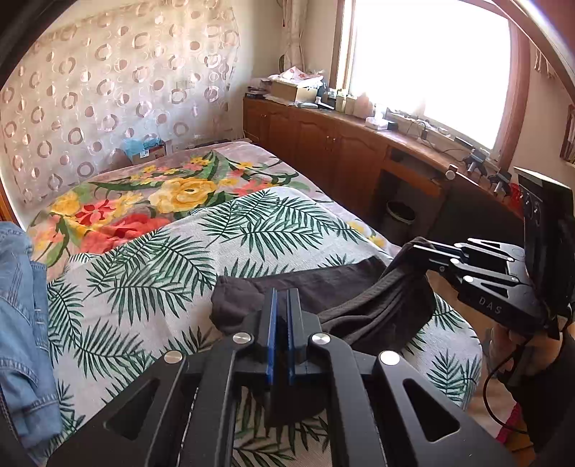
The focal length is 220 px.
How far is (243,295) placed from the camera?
225mm

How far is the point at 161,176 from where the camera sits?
3.158 feet

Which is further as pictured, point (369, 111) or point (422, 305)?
point (369, 111)

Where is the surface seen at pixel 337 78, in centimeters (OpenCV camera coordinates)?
(45.3, -133.0, 140.9)

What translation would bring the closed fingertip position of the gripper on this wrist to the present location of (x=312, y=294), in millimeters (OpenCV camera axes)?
(35, 25, 118)

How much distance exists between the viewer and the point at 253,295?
0.227 m

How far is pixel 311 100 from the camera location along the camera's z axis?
147.6cm

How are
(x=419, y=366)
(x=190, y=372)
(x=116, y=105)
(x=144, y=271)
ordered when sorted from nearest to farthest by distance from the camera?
1. (x=190, y=372)
2. (x=419, y=366)
3. (x=144, y=271)
4. (x=116, y=105)

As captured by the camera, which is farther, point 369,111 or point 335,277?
point 369,111

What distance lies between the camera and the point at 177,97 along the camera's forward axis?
4.613 ft

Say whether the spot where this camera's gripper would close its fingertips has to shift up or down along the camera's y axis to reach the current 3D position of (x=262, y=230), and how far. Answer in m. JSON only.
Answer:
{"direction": "up", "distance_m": 0.051}

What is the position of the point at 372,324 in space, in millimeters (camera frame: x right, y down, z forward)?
(75, 69, 166)

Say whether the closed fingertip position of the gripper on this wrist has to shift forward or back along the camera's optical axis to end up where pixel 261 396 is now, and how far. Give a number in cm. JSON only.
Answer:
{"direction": "forward", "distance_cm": 3.3}

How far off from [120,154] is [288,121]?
4.599ft

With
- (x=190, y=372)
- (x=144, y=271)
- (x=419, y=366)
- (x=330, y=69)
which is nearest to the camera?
(x=190, y=372)

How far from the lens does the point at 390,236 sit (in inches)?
55.68

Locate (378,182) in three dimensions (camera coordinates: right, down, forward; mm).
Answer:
(573, -354, 1210)

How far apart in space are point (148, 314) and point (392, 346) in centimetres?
27.3

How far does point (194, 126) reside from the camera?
5.389ft

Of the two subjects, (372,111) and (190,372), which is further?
(372,111)

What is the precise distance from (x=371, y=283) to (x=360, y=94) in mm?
1568

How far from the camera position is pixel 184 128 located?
1600 millimetres

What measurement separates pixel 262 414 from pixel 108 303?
22.4 centimetres

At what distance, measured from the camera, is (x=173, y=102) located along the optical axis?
1.414 meters

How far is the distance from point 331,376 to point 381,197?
1.452m

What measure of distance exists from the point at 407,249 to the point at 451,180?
57.2 cm

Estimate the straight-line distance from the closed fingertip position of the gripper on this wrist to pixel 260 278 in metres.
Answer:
0.133
